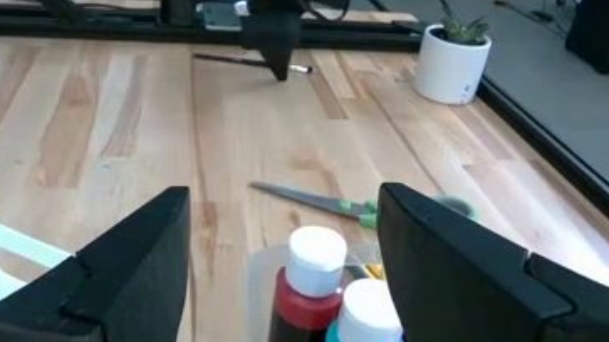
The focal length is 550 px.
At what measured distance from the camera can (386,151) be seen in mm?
546

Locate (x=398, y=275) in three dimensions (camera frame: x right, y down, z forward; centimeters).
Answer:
(1.6, 1.8, 10.1)

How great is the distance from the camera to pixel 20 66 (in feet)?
1.931

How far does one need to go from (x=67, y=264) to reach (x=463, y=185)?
47.5cm

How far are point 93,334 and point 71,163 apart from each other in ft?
1.425

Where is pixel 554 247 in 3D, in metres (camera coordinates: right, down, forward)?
(0.194, 0.058, 0.458)

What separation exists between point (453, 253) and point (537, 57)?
12.195 feet

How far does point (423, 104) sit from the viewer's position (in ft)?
2.119

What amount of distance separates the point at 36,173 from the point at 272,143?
215 mm

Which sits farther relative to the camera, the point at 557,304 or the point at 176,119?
the point at 176,119

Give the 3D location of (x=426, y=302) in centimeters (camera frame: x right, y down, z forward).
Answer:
(1.9, 2.0, 9.1)

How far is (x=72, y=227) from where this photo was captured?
390mm

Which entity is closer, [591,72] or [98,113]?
[98,113]

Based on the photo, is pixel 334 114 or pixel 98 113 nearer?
pixel 98 113

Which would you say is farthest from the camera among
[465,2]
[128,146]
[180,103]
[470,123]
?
[465,2]

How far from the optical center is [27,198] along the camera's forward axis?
0.406 meters

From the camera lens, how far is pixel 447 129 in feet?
1.972

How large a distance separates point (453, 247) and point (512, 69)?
11.193ft

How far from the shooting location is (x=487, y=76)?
689 mm

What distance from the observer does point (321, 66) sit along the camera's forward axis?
69.8 cm

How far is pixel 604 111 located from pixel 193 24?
2.739 metres

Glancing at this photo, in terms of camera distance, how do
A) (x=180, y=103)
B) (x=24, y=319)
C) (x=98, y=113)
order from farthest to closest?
(x=180, y=103) → (x=98, y=113) → (x=24, y=319)

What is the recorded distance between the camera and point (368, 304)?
9.15 inches
